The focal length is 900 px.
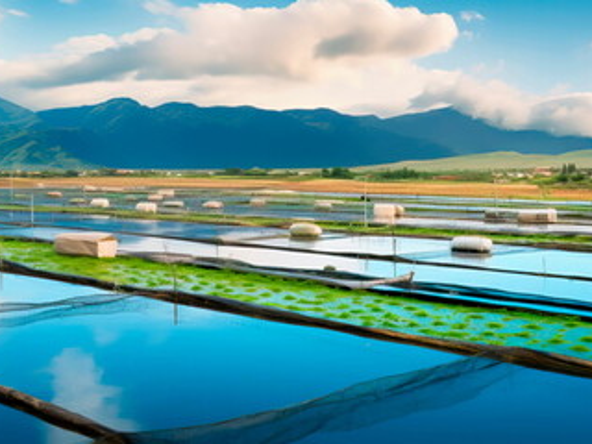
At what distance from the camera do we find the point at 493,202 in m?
62.2

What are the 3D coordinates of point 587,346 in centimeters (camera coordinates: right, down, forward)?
(374, 162, 1213)

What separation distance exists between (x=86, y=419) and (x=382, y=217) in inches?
1304

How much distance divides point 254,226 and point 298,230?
541cm

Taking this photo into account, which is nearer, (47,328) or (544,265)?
(47,328)

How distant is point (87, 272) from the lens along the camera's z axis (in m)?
19.1

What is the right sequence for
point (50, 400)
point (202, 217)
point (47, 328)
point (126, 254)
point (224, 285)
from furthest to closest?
1. point (202, 217)
2. point (126, 254)
3. point (224, 285)
4. point (47, 328)
5. point (50, 400)

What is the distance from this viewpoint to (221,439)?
734 centimetres

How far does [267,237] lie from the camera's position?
1161 inches

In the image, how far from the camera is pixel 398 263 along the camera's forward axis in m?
22.5

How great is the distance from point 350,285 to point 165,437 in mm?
9832

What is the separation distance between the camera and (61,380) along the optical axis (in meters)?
10.0

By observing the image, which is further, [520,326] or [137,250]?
[137,250]

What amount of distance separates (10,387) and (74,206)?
151ft

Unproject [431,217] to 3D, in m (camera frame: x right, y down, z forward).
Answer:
(6.35, -0.22, 43.42)

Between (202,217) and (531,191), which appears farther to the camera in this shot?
(531,191)

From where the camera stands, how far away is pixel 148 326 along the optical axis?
13.3 meters

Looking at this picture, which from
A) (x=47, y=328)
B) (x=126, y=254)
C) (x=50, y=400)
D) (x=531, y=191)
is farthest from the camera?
(x=531, y=191)

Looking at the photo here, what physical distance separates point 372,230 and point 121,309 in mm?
19224

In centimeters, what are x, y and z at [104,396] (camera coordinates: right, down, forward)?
(-205, 188, 944)

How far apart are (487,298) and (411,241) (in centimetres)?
1331

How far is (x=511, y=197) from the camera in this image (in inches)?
2845

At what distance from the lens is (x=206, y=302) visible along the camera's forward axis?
15.0 meters
